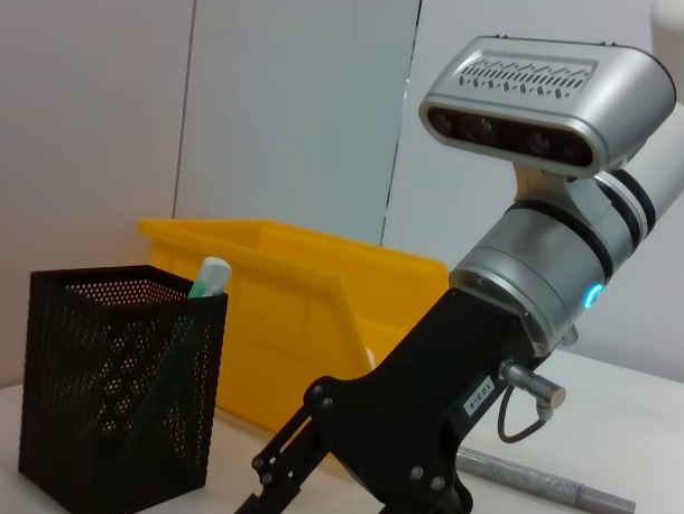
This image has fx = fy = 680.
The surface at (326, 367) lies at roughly 16.3 in from the camera.
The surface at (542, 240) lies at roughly 11.4 in from the camera.
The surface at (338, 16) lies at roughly 28.4 in from the camera.
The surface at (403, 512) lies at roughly 10.0 in from the camera.
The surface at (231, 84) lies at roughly 23.7 in from the camera.
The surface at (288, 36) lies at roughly 25.9 in from the camera.
